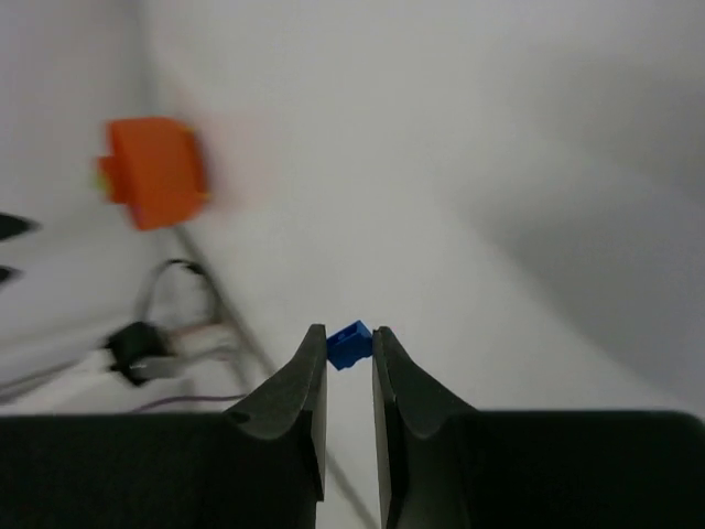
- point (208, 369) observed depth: 0.849 metres
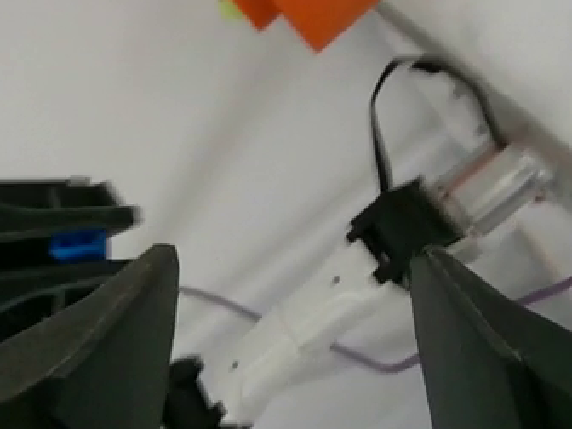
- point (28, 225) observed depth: 0.247 metres
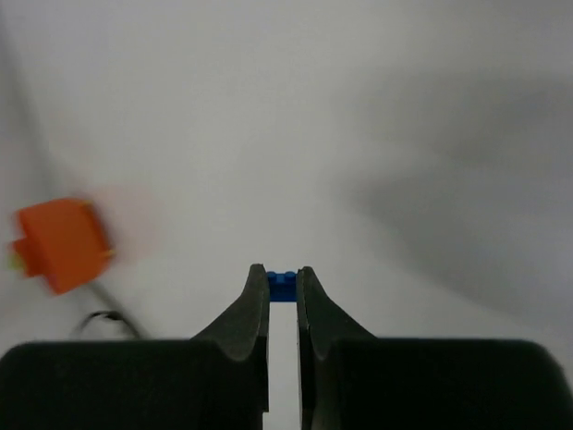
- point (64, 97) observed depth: 0.490 metres
